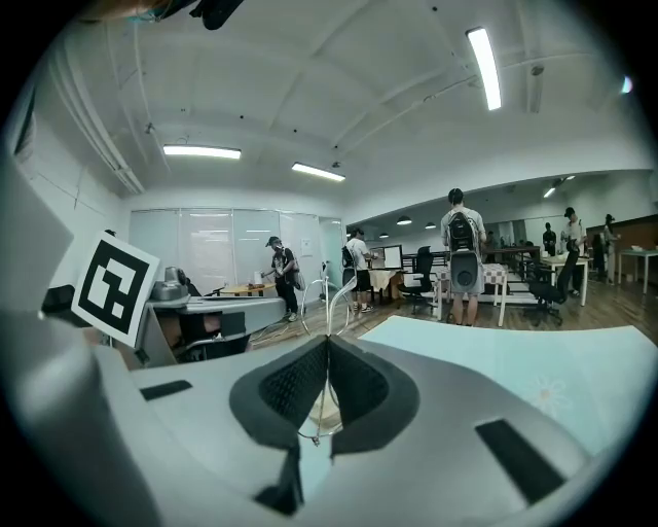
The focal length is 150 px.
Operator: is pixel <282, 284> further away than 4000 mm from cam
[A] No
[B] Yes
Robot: [A]
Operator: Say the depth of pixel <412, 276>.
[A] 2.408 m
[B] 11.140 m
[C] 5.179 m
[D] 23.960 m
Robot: [A]
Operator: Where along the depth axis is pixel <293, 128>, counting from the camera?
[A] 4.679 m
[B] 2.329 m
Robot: [B]
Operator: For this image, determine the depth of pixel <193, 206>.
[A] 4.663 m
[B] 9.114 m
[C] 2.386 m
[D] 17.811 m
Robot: [C]
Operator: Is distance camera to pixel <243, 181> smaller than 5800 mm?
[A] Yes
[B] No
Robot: [A]
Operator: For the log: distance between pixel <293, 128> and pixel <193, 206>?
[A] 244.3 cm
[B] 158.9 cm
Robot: [A]
